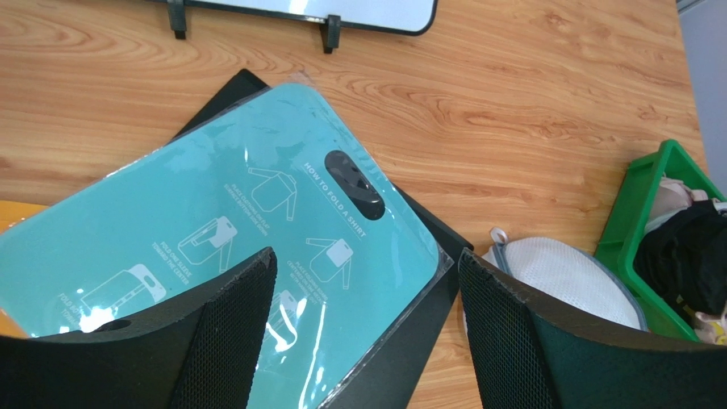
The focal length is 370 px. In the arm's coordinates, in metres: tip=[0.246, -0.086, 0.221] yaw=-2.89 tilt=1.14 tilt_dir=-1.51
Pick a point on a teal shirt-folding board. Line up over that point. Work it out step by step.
Teal shirt-folding board: pixel (233, 192)
Going straight down, the gripper lands at: (281, 275)
Gap right in the picture ≈ -0.049 m
Gap up in the picture ≈ 0.072 m
Picture right, in the arm's axes = (cos(yaw), sin(yaw)) = (cos(-2.89), sin(-2.89)) = (-0.969, -0.249)
Picture up, in the arm's axes = (-sin(yaw), cos(yaw)) = (0.249, -0.969)
Move = gap right × picture right + gap up × picture up = -0.049 × (-0.969, -0.249) + 0.072 × (0.249, -0.969) = (0.065, -0.058) m
New position = tip + move = (0.246, -0.086) + (0.065, -0.058) = (0.311, -0.144) m
Distance to move = √(0.065² + (-0.058)²) = 0.087 m
Already lined up (within 0.02 m)? 0.087 ≥ 0.02, so no
